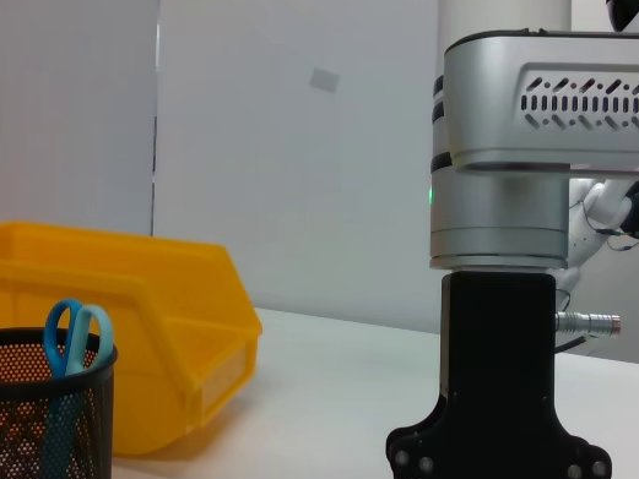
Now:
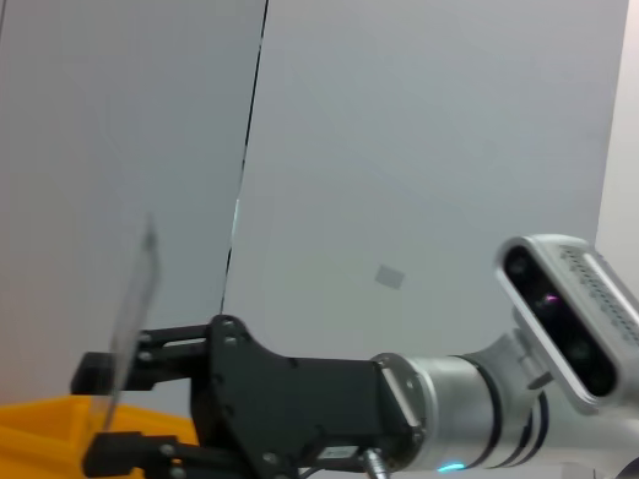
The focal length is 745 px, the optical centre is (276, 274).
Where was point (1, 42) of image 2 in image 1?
out of view
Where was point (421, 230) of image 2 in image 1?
[353, 27]
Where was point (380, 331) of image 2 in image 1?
[317, 137]
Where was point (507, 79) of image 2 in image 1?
out of view
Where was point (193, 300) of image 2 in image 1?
[123, 119]
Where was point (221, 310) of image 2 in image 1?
[154, 129]
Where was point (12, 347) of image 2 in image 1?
out of view
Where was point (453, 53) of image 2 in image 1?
out of view
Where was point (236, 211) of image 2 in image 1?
[158, 20]
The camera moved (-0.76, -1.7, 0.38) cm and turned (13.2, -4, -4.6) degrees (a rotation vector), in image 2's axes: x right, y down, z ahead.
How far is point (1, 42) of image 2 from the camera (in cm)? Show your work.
In image 1: out of view, so can't triangulate
Estimated depth ≈ 53.6 cm
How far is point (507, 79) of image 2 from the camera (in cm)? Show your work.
In image 1: out of view, so can't triangulate
Estimated depth ≈ 81.1 cm
